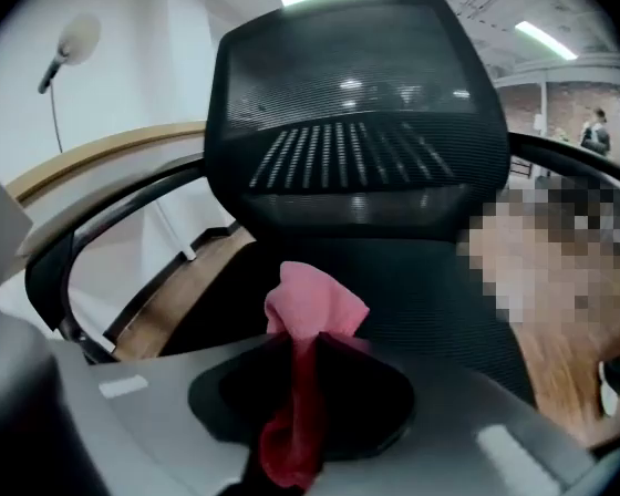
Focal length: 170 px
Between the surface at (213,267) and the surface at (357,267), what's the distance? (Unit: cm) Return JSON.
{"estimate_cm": 118.0}
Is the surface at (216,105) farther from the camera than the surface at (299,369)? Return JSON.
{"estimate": true}
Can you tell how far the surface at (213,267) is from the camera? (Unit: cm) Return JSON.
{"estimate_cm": 113.4}
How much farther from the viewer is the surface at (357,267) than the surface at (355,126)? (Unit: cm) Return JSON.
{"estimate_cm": 6.0}
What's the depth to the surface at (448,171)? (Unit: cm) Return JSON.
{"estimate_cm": 18.2}
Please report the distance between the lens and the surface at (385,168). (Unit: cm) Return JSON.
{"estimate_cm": 22.1}
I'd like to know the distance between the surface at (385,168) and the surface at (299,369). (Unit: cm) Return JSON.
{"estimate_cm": 26.1}
